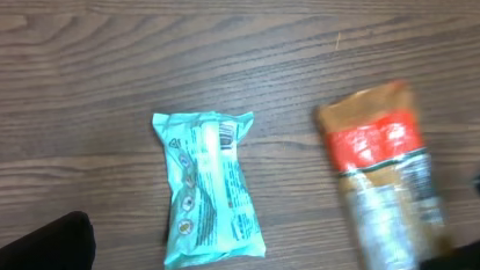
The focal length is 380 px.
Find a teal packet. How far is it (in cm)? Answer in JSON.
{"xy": [215, 226], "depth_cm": 30.5}
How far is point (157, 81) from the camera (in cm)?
33.9
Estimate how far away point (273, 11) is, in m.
0.38
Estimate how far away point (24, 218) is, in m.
0.30
